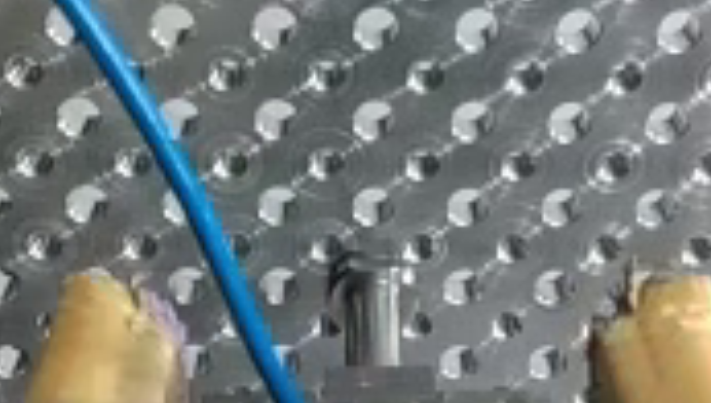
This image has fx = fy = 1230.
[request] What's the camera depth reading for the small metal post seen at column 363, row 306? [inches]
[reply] The depth is 10 inches.
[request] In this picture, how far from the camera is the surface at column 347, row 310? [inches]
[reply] 10 inches or so.
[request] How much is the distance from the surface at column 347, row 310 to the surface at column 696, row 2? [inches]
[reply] roughly 4 inches
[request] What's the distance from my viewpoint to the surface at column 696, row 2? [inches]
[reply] I'd estimate 10 inches.
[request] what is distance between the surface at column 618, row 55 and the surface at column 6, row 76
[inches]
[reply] approx 5 inches
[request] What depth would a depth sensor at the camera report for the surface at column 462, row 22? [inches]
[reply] Approximately 10 inches.
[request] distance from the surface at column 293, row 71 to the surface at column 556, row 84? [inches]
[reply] Looks like 2 inches.
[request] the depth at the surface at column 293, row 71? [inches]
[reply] Its depth is about 10 inches.
